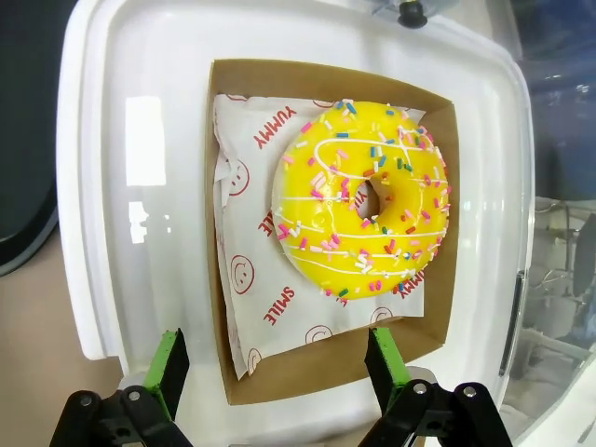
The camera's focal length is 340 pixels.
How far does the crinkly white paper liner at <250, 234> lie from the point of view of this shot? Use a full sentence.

The distance from the camera to the crinkly white paper liner at <250, 234> is 15.2 centimeters.

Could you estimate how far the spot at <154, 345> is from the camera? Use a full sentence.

The distance between the camera and the spot at <154, 345> comes out to 14.5 centimeters.

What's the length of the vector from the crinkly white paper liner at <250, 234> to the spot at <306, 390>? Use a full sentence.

Taking depth into account, the crinkly white paper liner at <250, 234> and the spot at <306, 390> are 7.8 centimeters apart.

